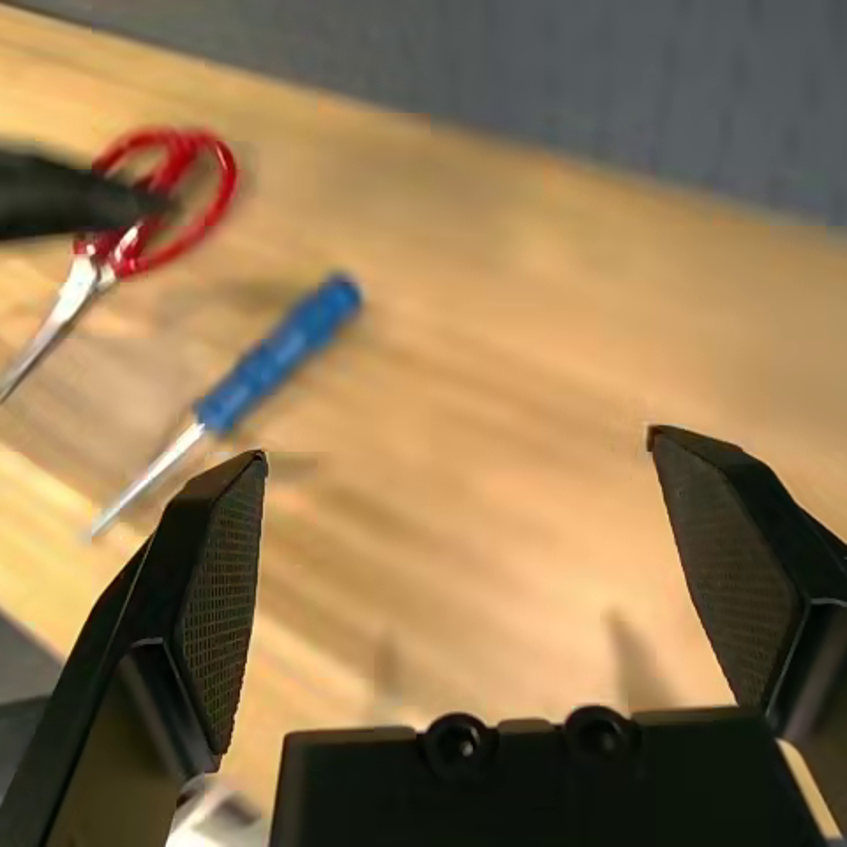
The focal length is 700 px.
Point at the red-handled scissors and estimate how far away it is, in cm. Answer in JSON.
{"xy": [106, 256], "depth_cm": 35.6}
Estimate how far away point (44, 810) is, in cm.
6.4
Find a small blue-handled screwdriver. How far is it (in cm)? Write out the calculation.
Location: (314, 322)
Endpoints: (90, 532), (353, 286)
Size in the image = sqrt((353 - 90)**2 + (532 - 286)**2) = 360 px
Actual size ~ 15.6 cm
Depth = focal length * actual size / size in the image = 700 * 15.6 / 360 = 30.3 cm
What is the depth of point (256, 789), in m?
0.243
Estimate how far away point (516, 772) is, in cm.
6.1
